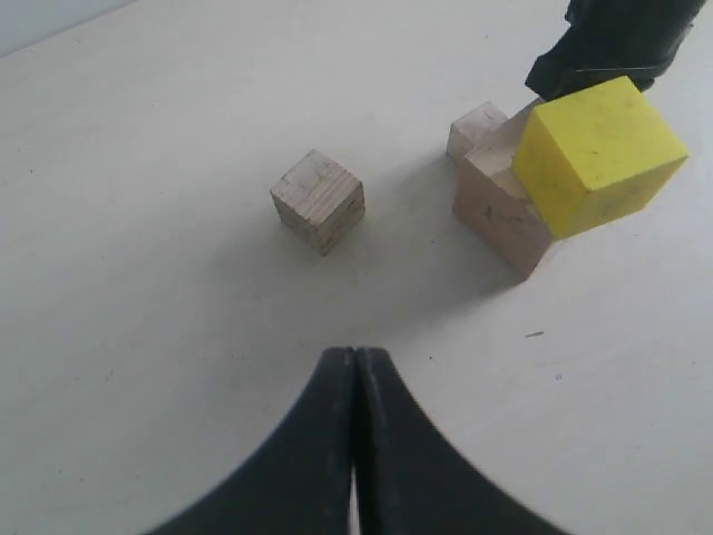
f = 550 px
Comparing how far the bright yellow cube at pixel (596, 151) and the large pale wood cube at pixel (501, 212) are from the camera, the farther is the large pale wood cube.
Measured from the camera, the layered plywood cube at pixel (319, 201) is 0.40 meters away.
The true width of the layered plywood cube at pixel (319, 201) is 0.07 meters.
